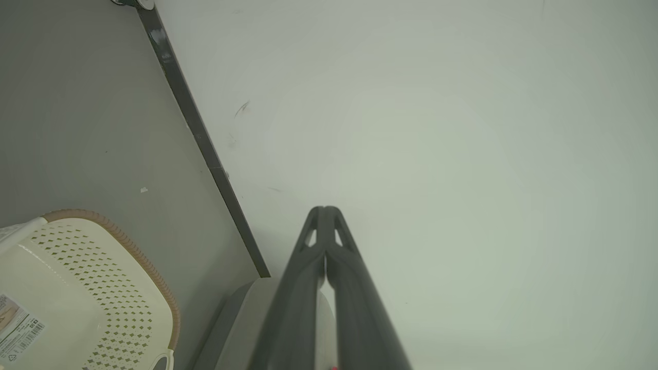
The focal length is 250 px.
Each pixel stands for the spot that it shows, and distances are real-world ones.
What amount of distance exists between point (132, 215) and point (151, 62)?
0.350 meters

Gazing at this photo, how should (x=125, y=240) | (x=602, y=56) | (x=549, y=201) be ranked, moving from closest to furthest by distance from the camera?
(x=125, y=240), (x=602, y=56), (x=549, y=201)

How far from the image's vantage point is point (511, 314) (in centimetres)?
96.5

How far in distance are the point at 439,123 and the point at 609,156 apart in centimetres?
45.5

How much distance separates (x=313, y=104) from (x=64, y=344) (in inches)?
24.81

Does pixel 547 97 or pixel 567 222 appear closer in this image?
pixel 547 97

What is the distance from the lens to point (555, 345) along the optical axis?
1.038 metres

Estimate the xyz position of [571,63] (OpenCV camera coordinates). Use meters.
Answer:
(0.521, -0.244, 0.511)

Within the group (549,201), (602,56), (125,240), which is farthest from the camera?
(549,201)

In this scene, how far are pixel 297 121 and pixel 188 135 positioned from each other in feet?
0.979

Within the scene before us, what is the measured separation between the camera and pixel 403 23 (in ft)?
1.692

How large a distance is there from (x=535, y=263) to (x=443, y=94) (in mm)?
679

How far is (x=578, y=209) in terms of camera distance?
692 millimetres

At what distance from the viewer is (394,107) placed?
608 mm

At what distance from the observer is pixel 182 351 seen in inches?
22.54

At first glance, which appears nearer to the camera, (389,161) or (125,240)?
(125,240)

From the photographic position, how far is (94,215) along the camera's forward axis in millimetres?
298

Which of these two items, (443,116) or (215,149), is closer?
(443,116)

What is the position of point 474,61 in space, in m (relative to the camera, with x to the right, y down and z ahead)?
(0.313, -0.249, 0.534)

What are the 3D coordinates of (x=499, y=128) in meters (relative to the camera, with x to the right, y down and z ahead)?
(0.416, -0.118, 0.604)

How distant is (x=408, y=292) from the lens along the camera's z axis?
0.962m

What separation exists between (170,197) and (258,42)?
41.4 cm

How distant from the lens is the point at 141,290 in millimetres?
378
